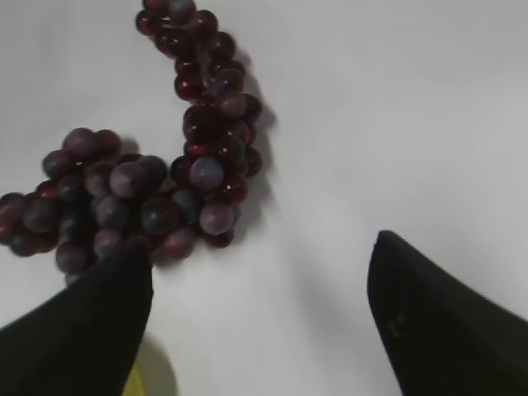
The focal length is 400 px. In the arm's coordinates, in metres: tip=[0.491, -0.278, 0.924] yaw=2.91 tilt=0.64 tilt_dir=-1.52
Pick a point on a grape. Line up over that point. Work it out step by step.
Grape: pixel (157, 178)
Spot straight below the gripper: (302, 262)
Offset right in the image ≈ -0.070 m
Offset up in the image ≈ 0.045 m
Image right, in the arm's axes = (cos(yaw), sin(yaw)) = (cos(2.91), sin(2.91)) = (-0.973, 0.230)
Image up, in the arm's axes = (-sin(yaw), cos(yaw)) = (-0.230, -0.973)
Move = offset right * image right + offset up * image up = -0.070 * (-0.973, 0.230) + 0.045 * (-0.230, -0.973) = (0.058, -0.060) m
Target = tip + move = (0.491, -0.278) + (0.058, -0.060) = (0.549, -0.338) m
Distance to move = sqrt(0.058^2 + (-0.060)^2) = 0.083 m
Lined up before the move (within 0.02 m)? 0.083 >= 0.02, so no
